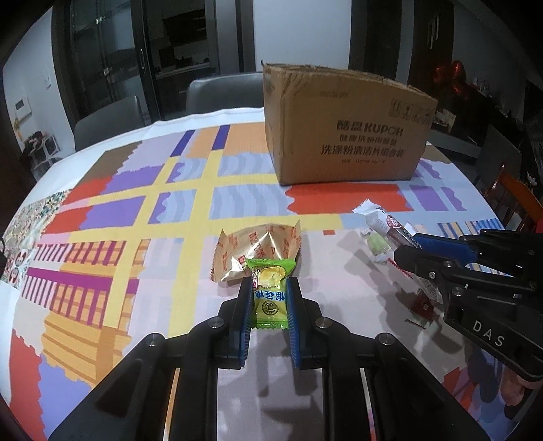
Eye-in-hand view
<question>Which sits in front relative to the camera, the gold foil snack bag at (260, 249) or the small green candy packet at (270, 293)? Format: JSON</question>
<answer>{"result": "small green candy packet"}</answer>
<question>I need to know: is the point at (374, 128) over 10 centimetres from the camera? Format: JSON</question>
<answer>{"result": true}</answer>
